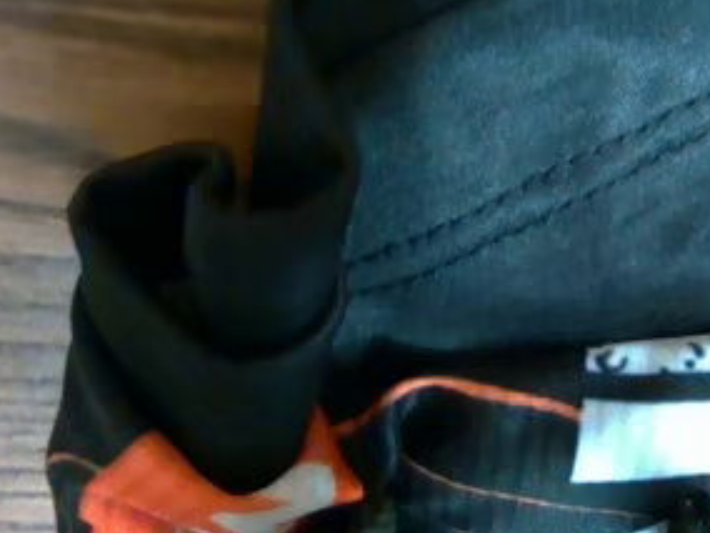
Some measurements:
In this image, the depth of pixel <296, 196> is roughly 7.7 cm.
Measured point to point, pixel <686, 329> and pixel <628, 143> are 2.4 cm apart.
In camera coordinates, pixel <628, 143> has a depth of 7.5 cm.
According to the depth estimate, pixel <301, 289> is 7.5 cm from the camera.
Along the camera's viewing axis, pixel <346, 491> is 8.6 cm out.
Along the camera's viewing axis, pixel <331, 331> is 8.0 cm out.
